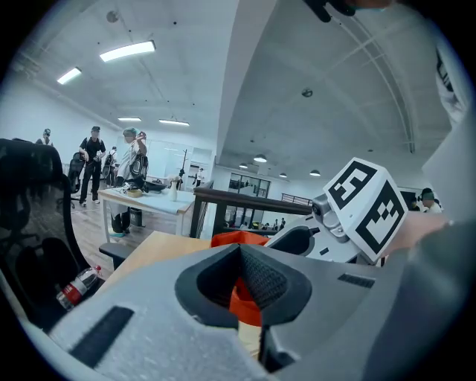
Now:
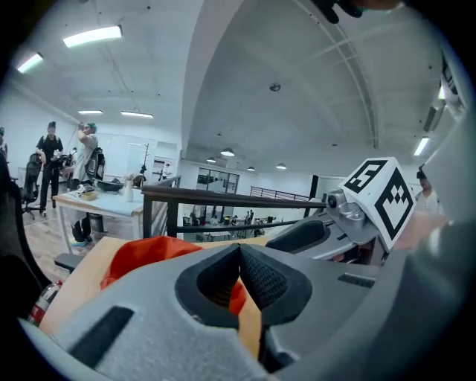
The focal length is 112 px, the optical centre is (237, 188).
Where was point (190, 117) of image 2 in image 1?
[226, 126]
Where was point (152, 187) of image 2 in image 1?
[203, 189]
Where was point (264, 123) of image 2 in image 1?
[297, 128]
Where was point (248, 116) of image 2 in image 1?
[281, 122]
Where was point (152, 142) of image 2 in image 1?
[188, 148]
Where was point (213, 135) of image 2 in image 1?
[246, 142]
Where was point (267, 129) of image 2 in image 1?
[300, 135]
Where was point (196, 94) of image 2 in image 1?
[234, 104]
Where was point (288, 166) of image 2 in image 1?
[322, 173]
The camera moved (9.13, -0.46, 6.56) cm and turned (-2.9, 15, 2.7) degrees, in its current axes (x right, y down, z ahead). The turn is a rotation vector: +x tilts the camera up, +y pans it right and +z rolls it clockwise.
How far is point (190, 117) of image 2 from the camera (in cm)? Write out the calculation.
Same point in image 1: (226, 126)
Lens distortion: too large to triangulate
Depth by eye ≈ 178.2 cm
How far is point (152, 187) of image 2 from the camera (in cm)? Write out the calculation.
Same point in image 1: (203, 189)
Lens distortion: too large to triangulate
Depth by eye ≈ 51.6 cm
